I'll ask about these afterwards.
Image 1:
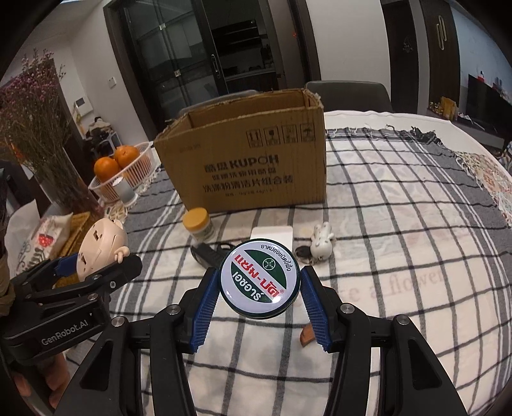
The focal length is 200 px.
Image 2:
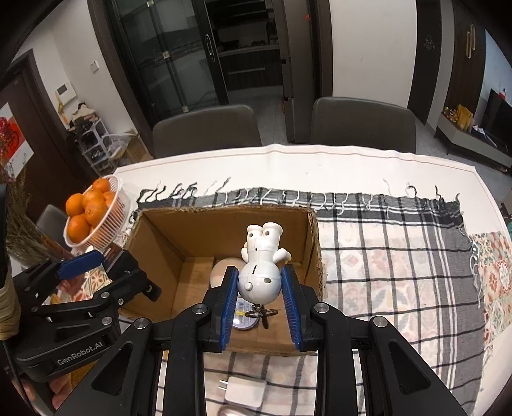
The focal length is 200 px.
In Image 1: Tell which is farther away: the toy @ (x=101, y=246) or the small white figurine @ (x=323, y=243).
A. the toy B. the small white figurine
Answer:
B
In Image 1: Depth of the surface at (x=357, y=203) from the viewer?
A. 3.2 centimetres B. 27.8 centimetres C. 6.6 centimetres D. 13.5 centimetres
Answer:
B
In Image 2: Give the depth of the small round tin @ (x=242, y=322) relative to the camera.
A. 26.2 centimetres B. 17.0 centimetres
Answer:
A
